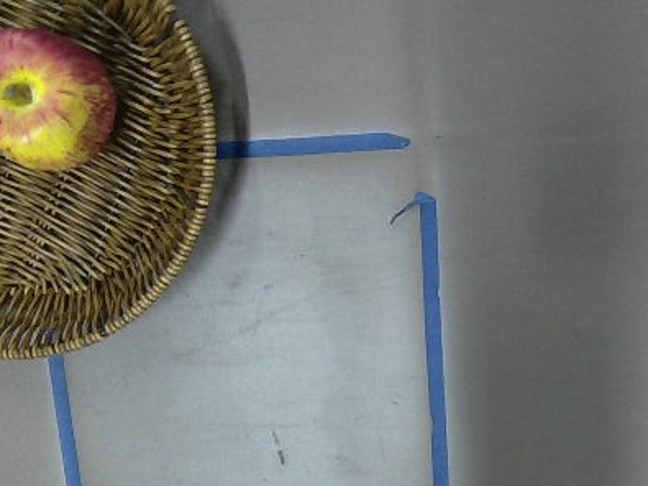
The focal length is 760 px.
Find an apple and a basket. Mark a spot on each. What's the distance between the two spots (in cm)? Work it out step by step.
Apple: at (40, 100), depth ~ 37.3 cm
Basket: at (40, 261), depth ~ 45.3 cm
Gap across the image ~ 8.3 cm
Depth gap = 45.3 - 37.3 = 8.0 cm
Straight-line distance = sqrt(gap across the image**2 + depth gap**2) = sqrt(8.3**2 + 8.0**2) = 11.5 cm
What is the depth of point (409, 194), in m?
0.445
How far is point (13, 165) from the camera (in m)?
0.441
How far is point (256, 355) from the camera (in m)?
0.466
